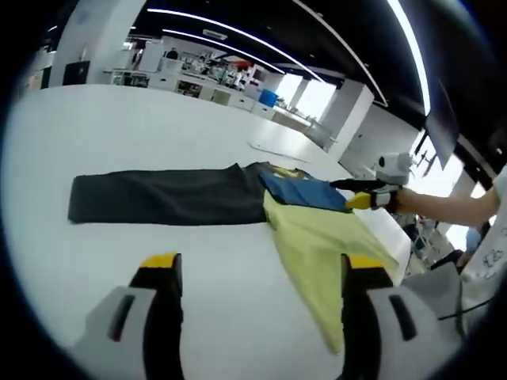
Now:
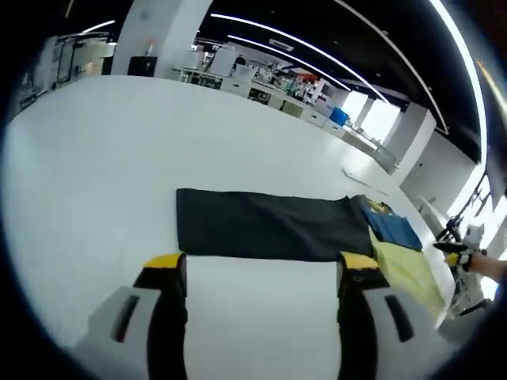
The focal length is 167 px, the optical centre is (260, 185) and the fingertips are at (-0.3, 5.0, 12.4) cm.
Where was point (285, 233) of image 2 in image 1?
[152, 201]
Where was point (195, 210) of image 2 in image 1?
[84, 190]
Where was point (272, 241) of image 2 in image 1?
[139, 208]
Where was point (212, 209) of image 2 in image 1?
[96, 188]
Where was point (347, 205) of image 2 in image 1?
[236, 172]
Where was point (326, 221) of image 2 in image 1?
[200, 187]
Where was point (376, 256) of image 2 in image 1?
[268, 217]
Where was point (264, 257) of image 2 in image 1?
[130, 222]
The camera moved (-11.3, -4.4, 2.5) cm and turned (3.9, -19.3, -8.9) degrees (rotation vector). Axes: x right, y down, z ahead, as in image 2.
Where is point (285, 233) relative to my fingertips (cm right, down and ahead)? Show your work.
In image 1: (152, 201)
Lens distortion: too large to triangulate
Depth: about 20.8 cm
Right of the camera: about 3.3 cm
Down from the camera: about 6.3 cm
From the fingertips = (right, down, depth) - fingertips = (3.3, 6.3, 20.8) - (-0.3, 5.0, 12.4) = (3.6, 1.3, 8.4) cm
Between the fingers? no
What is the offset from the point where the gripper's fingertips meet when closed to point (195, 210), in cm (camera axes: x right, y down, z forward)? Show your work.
In image 1: (84, 190)
Lens distortion: too large to triangulate
Depth: about 18.7 cm
Right of the camera: about -7.7 cm
Down from the camera: about 3.0 cm
From the fingertips = (right, down, depth) - fingertips = (-7.7, 3.0, 18.7) - (-0.3, 5.0, 12.4) = (-7.4, -2.0, 6.3) cm
Between the fingers? no
